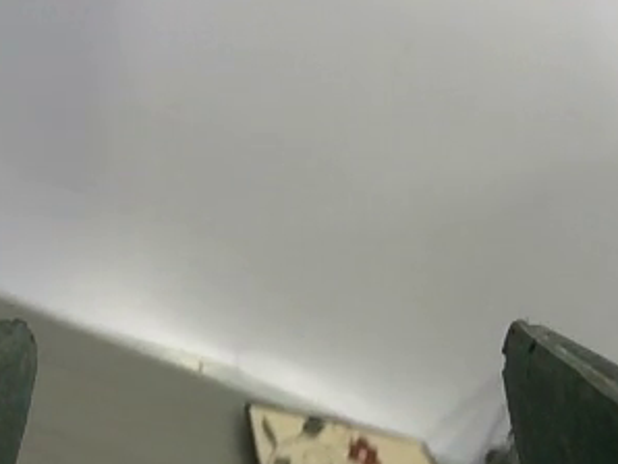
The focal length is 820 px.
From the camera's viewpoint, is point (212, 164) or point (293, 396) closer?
point (212, 164)

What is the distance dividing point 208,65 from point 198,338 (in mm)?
293

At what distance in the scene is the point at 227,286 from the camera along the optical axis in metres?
0.846

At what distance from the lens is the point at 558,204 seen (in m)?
0.815

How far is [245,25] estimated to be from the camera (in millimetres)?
741

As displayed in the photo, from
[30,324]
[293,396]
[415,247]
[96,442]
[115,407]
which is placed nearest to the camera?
[96,442]

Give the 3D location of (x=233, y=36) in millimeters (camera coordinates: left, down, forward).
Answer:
(69, -179, 744)

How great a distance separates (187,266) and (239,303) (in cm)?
6.8

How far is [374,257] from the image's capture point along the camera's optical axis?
0.836 metres

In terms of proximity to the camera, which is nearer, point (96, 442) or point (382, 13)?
point (96, 442)

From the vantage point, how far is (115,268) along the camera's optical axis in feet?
2.738

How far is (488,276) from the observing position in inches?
33.32

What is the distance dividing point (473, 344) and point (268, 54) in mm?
378

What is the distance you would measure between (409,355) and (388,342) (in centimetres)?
2.8

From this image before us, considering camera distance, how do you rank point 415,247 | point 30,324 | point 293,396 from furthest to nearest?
point 293,396, point 415,247, point 30,324

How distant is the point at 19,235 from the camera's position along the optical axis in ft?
2.680

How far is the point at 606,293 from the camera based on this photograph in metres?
0.857

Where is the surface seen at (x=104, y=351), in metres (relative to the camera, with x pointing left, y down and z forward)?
(0.199, 0.116, 0.786)

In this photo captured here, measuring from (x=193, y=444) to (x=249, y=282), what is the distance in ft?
0.617

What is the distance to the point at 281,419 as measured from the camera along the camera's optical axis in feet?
2.597

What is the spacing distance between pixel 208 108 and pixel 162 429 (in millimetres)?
300

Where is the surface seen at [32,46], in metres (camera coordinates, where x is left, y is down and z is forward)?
(0.255, -0.171, 0.744)
